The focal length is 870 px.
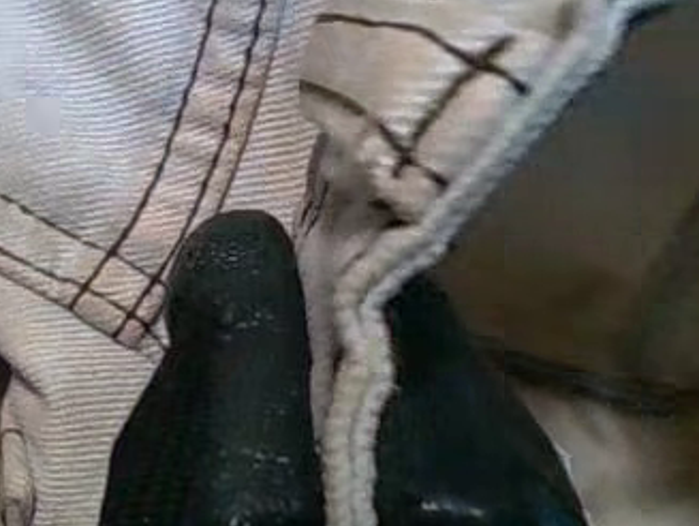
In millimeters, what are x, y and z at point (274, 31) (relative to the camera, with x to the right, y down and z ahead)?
(-9, -28, 103)

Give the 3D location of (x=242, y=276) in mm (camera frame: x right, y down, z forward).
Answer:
(-9, 1, 74)

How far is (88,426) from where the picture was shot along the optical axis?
0.114 metres

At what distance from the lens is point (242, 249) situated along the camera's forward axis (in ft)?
0.261

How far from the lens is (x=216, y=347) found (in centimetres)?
6.7

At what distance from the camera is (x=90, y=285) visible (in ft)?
0.371

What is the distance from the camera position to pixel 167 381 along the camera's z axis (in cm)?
6.9

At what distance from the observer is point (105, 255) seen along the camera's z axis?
0.111 metres

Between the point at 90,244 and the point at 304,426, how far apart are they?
5.9 cm

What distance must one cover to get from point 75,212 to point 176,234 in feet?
0.051

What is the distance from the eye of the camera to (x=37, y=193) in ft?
0.376

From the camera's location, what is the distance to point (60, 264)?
4.53 inches

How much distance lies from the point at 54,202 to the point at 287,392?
63 millimetres

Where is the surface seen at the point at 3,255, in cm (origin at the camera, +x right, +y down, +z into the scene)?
(-5.0, -0.1, 12.0)

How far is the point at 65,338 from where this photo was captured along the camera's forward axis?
11.5cm
